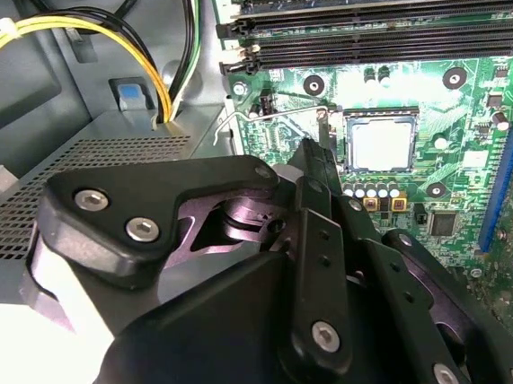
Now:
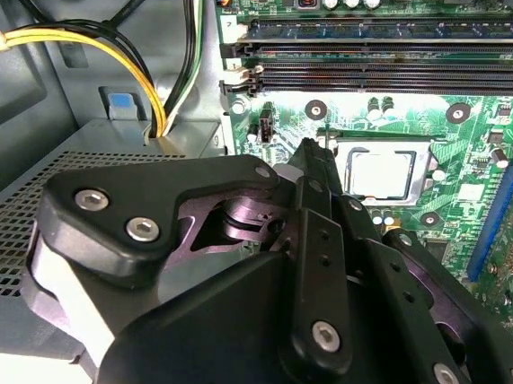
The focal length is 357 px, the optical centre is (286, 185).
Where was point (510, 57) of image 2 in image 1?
[502, 16]
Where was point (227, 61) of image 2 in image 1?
[225, 42]
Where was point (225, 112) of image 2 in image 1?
[227, 95]
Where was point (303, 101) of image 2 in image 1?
[300, 78]
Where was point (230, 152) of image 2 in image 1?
[235, 137]
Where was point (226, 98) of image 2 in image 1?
[227, 79]
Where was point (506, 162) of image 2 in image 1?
[506, 124]
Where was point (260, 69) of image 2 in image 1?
[257, 48]
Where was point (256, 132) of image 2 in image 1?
[258, 111]
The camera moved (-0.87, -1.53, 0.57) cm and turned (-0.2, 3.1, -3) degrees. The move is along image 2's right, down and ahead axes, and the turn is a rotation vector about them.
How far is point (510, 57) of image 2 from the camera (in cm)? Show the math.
In image 1: (502, 16)
Lens distortion: small
With the camera's turn undone = (502, 16) rotated by (0.2, -3.1, 3) degrees = (485, 30)
Parallax in y = 30 - 57 = -27 px
Pixels from centre = 30 - 185 = -155 px
Depth = (focal length × move down - pixels from centre × move ahead) / parallax = (357 × (-1.53) - (-155) × 0.57) / (-27) = (-546.21 - (-88.35)) / (-27) = -457.86 / (-27) = 17.0 cm
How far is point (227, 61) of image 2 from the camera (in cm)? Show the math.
In image 1: (225, 42)
Lens distortion: small
With the camera's turn undone = (225, 42) rotated by (0.2, -3.1, 3) degrees = (213, 36)
Parallax in y = 36 - 61 = -25 px
Pixels from centre = 36 - 185 = -149 px
Depth = (focal length × move down - pixels from centre × move ahead) / parallax = (357 × (-1.53) - (-149) × 0.57) / (-25) = (-546.21 - (-84.93)) / (-25) = -461.28 / (-25) = 18.5 cm
